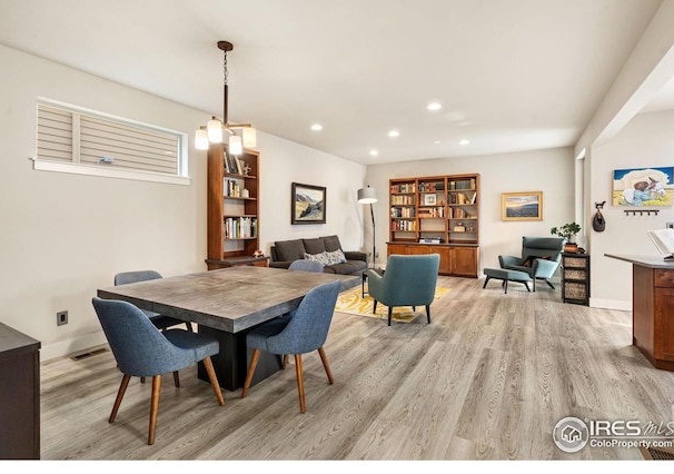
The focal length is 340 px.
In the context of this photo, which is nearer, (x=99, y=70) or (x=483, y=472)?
(x=483, y=472)

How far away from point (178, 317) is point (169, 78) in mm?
2537

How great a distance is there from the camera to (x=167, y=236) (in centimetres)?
391

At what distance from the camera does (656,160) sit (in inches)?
171

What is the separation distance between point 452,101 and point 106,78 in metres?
3.66

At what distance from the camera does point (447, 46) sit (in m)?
2.73

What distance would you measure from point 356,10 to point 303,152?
4083mm

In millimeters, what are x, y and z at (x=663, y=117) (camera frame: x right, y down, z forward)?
(4075, -1495, 4309)

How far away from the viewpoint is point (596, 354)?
3074mm

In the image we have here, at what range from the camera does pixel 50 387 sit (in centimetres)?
244

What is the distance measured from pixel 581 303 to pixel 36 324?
20.8 ft

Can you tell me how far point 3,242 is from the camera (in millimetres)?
2715

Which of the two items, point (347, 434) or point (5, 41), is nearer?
point (347, 434)

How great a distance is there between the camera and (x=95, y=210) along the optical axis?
326 centimetres

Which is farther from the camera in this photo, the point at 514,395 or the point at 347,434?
the point at 514,395

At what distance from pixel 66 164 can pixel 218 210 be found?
5.13 ft

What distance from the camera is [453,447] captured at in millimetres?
1810

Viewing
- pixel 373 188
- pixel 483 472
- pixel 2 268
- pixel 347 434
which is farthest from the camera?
pixel 373 188

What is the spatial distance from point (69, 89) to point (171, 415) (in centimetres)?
298

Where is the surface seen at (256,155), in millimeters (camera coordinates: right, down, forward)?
(-1150, -1161, 4831)

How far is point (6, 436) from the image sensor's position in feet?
3.61

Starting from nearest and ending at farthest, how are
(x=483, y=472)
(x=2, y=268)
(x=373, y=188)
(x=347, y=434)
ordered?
(x=483, y=472) < (x=347, y=434) < (x=2, y=268) < (x=373, y=188)

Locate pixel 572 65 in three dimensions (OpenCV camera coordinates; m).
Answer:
(2.11, -1.55, 3.09)
